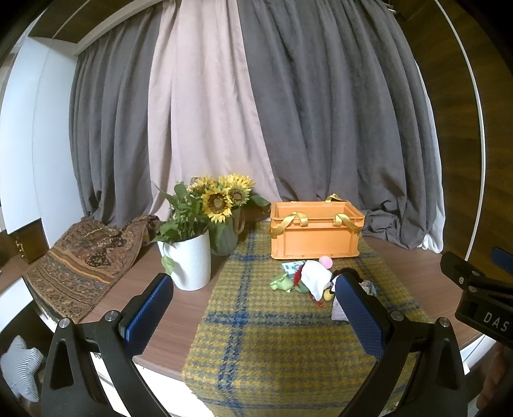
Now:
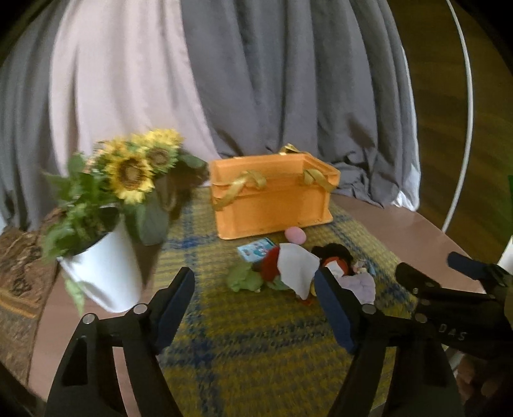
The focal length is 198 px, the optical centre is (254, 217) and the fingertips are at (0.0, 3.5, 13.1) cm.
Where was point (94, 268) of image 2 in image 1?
[184, 255]
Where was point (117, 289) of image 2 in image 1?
[193, 275]
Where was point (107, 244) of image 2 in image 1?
[197, 242]
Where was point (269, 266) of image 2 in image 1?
[297, 275]
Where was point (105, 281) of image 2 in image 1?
[188, 266]
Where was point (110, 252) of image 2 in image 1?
[197, 247]
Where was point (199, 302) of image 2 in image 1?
[247, 291]
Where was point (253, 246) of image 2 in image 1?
[292, 264]
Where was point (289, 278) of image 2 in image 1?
[307, 283]
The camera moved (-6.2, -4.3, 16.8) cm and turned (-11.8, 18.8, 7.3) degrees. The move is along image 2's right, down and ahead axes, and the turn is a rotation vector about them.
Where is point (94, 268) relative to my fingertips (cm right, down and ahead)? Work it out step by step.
Same point in image 1: (184, 255)
Lens distortion: too large to triangulate
Estimated depth ≈ 20.3 cm
Right of the camera ≈ -22.5 cm
Down from the camera ≈ 7.1 cm
From the fingertips = (right, down, depth) - fingertips = (-22.5, 7.1, 20.3) - (0.0, 3.5, 13.1) = (-22.5, 3.6, 7.2) cm
Between the fingers? no
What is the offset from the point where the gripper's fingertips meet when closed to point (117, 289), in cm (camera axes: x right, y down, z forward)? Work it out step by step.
Same point in image 1: (193, 275)
Lens distortion: too large to triangulate
Estimated depth ≈ 24.7 cm
Right of the camera ≈ -22.1 cm
Down from the camera ≈ 11.6 cm
From the fingertips = (right, down, depth) - fingertips = (-22.1, 11.6, 24.7) - (0.0, 3.5, 13.1) = (-22.1, 8.1, 11.6) cm
Between the fingers? no
